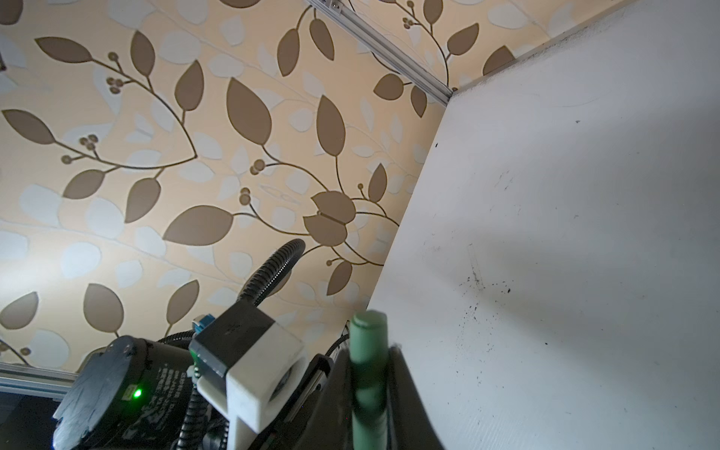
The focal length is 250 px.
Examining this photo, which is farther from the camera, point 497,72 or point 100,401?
point 497,72

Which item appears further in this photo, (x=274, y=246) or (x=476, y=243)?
(x=274, y=246)

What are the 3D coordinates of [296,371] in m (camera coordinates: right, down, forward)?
(-0.035, 0.070, 0.122)

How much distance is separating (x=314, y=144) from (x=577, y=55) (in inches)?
22.55

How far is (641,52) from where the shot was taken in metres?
0.327

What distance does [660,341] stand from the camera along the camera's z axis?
0.223m

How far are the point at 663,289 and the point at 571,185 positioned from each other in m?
0.152

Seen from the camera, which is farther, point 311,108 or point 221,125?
point 311,108

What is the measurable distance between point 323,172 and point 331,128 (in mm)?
120

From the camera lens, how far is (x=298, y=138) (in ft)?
2.243

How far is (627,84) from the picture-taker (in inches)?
12.91

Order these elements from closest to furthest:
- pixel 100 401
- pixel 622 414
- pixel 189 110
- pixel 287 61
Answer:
pixel 100 401, pixel 622 414, pixel 189 110, pixel 287 61

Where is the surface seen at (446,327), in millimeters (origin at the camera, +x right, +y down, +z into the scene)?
(136, 178, 441)

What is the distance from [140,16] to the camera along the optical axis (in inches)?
21.61

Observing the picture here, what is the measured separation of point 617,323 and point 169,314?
33.28 inches

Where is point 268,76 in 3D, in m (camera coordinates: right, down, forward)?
(-0.258, -0.343, 0.645)

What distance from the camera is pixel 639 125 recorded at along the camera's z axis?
298 millimetres

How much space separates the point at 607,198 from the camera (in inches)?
11.82

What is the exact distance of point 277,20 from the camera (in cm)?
63.9

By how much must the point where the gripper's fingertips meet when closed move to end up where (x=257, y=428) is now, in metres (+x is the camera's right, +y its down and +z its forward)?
(-0.047, 0.033, 0.013)

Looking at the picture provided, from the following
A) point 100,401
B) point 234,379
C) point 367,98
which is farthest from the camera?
point 367,98

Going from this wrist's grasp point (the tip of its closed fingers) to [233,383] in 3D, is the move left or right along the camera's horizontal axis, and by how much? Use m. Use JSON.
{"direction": "left", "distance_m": 0.056}

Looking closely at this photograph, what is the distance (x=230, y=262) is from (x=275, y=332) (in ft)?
2.054

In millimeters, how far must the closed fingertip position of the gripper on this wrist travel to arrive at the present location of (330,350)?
496

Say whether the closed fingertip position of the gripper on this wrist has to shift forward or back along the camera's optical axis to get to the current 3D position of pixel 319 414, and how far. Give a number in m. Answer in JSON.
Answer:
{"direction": "back", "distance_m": 0.031}

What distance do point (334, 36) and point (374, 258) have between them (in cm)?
60.6

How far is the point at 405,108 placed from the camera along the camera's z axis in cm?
78.1
